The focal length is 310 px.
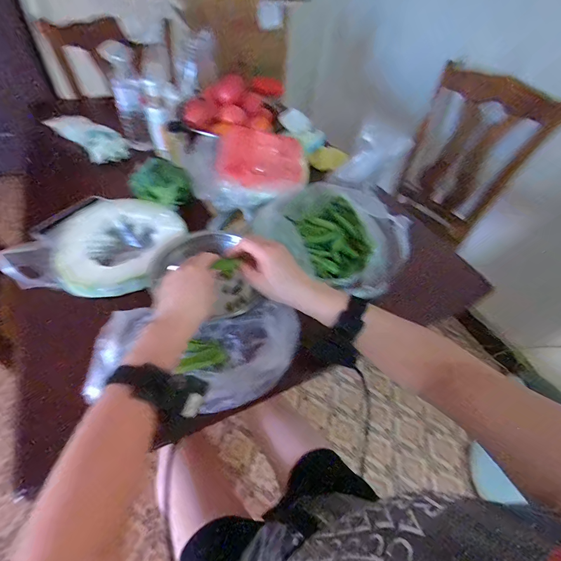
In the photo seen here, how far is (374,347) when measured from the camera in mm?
432

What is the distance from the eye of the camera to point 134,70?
1195 millimetres

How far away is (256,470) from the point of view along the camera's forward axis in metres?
1.02

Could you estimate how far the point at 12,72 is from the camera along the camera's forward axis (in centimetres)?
154.1

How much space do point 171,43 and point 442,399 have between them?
4.754 ft

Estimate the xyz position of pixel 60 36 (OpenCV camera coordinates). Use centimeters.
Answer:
(-72.8, -80.4, 103.9)

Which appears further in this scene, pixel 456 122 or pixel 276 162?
pixel 456 122

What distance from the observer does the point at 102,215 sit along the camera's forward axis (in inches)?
23.90

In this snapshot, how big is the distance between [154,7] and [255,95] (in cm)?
143.4

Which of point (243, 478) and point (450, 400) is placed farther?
point (243, 478)

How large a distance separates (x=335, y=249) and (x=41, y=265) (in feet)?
1.70

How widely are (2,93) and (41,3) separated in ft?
1.54

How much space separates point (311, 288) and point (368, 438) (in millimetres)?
916

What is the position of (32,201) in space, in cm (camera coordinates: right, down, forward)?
(-67.7, -21.7, 86.0)

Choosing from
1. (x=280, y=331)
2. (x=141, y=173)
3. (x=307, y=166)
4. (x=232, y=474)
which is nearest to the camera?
(x=280, y=331)

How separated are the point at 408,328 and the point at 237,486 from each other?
849 millimetres

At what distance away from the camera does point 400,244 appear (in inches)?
21.94

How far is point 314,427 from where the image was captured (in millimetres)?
1135

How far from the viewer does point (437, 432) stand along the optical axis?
0.23 metres

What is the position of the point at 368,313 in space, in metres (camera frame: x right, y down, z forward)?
(0.120, 0.044, 0.426)

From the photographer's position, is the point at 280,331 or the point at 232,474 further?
the point at 232,474

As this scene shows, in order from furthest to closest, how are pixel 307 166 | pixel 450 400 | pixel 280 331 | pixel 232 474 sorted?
pixel 232 474 → pixel 307 166 → pixel 280 331 → pixel 450 400

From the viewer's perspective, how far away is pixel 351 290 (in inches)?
21.85
